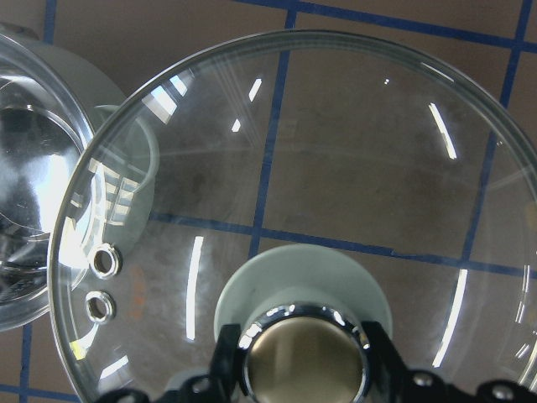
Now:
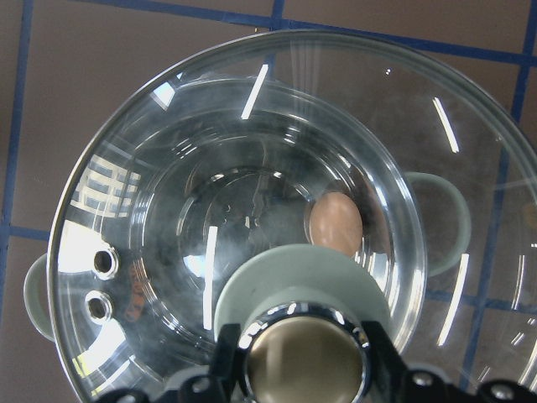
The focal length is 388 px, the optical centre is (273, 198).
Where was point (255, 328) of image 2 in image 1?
moved
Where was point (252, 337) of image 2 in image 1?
moved
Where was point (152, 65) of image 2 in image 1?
out of view
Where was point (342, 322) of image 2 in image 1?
moved
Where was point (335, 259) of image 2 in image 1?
moved
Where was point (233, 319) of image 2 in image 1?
moved
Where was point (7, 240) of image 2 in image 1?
out of view
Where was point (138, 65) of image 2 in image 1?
out of view
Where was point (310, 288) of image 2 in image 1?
moved
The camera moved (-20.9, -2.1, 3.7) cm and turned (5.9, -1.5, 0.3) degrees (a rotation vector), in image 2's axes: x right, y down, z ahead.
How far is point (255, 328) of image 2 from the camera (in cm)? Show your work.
Match in image 1: it moved, so can't triangulate
Depth by eye ≈ 13.1 cm
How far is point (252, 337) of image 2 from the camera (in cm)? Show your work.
Match in image 1: it moved, so can't triangulate
Depth by eye ≈ 13.1 cm
